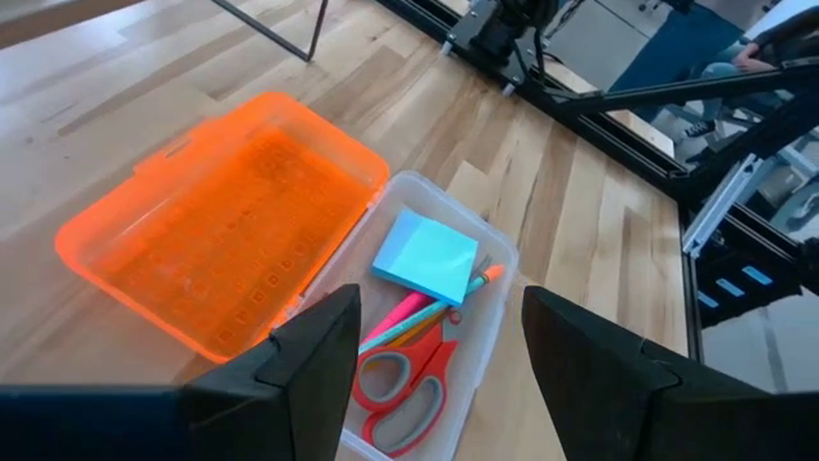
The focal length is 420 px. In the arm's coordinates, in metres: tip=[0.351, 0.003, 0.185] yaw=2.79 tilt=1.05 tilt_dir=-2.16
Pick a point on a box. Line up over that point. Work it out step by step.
Box: pixel (440, 319)
Where the gripper would land: (306, 445)
Error right in the picture ≈ 0.086 m
Error up in the picture ≈ 0.093 m
Picture right, in the arm's axes = (cos(yaw), sin(yaw)) = (cos(2.79), sin(2.79)) = (-0.939, 0.344)
Picture up, in the arm's axes = (-sin(yaw), cos(yaw)) = (-0.344, -0.939)
Move = error right * picture right + error up * picture up = 0.086 * (-0.939, 0.344) + 0.093 * (-0.344, -0.939) = (-0.113, -0.058) m
Goal = tip + move = (0.351, 0.003) + (-0.113, -0.058) = (0.238, -0.055) m
Distance to move = sqrt((-0.113)^2 + (-0.058)^2) = 0.127 m
Lined up before the move (within 0.02 m)? 0.127 >= 0.02, so no
